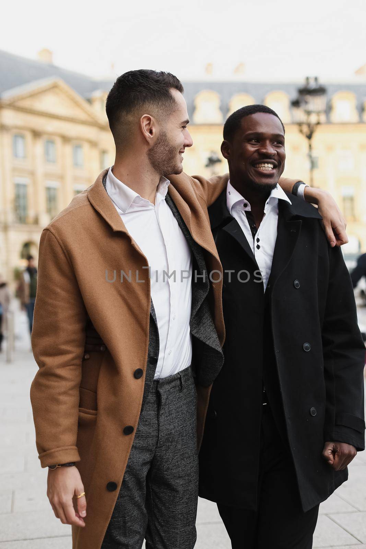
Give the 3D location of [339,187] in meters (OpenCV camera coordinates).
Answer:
(11.28, -6.31, 40.66)

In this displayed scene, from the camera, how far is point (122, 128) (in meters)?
2.00

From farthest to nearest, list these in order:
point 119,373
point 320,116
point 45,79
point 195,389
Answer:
point 45,79, point 320,116, point 195,389, point 119,373

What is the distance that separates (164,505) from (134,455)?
266mm

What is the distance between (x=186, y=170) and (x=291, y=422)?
127 ft

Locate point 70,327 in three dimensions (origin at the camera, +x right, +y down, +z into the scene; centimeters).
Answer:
(-36, 17, 181)

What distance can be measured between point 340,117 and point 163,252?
41467mm

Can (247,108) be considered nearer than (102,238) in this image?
No

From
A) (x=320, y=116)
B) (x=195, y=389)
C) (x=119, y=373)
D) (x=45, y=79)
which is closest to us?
(x=119, y=373)

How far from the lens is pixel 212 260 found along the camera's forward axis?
2.06 metres

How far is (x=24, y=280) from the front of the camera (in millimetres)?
12484

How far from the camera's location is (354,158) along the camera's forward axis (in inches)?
1601

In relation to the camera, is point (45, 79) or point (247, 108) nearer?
point (247, 108)

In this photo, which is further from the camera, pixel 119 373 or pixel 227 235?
pixel 227 235

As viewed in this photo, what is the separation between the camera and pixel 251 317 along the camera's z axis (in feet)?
6.93

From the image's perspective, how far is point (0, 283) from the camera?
1184cm

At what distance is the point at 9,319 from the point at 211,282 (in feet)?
30.2

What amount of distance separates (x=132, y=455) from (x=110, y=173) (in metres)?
1.00

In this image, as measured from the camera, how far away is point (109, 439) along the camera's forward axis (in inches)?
71.8

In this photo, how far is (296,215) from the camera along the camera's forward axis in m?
2.22

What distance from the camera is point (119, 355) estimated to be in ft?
5.94

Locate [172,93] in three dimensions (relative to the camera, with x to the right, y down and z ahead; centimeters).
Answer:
(-4, -64, 198)

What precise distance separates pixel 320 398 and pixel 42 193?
3652 centimetres
